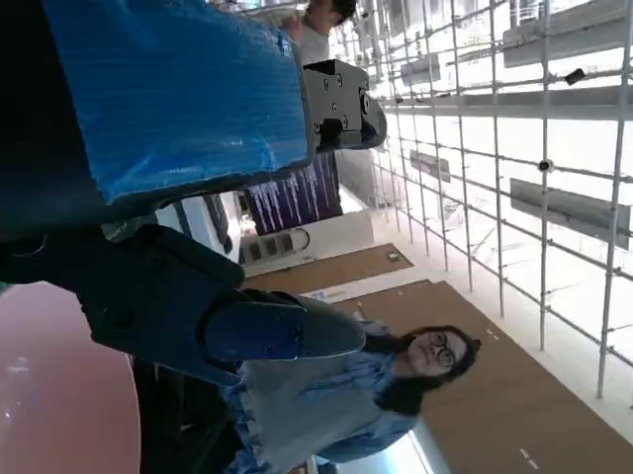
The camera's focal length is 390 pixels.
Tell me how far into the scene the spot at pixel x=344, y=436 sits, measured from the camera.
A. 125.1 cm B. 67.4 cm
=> A
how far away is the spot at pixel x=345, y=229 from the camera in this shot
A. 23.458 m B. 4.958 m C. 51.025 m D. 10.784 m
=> B
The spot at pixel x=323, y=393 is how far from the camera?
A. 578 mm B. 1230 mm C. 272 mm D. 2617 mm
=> B
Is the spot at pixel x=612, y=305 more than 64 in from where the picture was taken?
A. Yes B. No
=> A
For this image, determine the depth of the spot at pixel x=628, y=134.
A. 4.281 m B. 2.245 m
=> B
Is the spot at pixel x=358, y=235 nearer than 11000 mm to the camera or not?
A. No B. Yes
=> B
